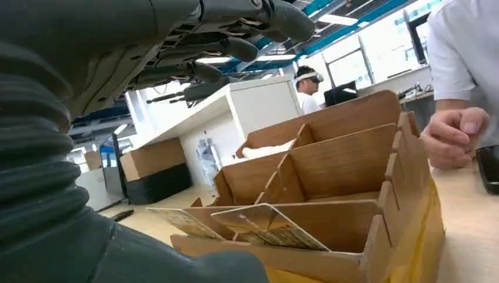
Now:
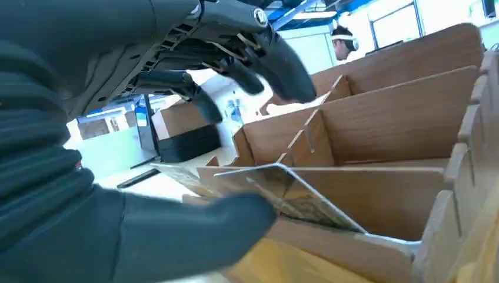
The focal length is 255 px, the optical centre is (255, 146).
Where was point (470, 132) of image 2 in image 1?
[392, 173]
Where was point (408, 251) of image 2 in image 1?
[356, 260]
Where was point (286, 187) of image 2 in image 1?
[270, 220]
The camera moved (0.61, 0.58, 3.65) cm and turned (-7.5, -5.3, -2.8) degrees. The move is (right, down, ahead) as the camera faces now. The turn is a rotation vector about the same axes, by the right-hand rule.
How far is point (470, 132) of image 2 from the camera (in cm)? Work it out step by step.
In image 1: (392, 173)
Lens distortion: small
With the camera's turn undone = (392, 173) rotated by (7.5, 5.3, 2.8) degrees = (422, 148)
Disparity in x = 422 - 470 = -48 px
Pixels from centre = 422 - 255 = 167 px
Depth = (focal length · move right - pixels from centre · move ahead) / disparity = (255 · 0.61 - 167 · 3.65) / (-48) = (155.55 - 609.55) / (-48) = -454 / (-48) = 9.5 cm
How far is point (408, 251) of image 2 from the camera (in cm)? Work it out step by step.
In image 1: (356, 260)
Lens distortion: small
With the camera's turn undone = (356, 260) rotated by (7.5, 5.3, 2.8) degrees = (374, 231)
Disparity in x = 374 - 408 = -34 px
Pixels from centre = 374 - 255 = 119 px
Depth = (focal length · move right - pixels from centre · move ahead) / disparity = (255 · 0.61 - 119 · 3.65) / (-34) = (155.55 - 434.35) / (-34) = -278.8 / (-34) = 8.2 cm
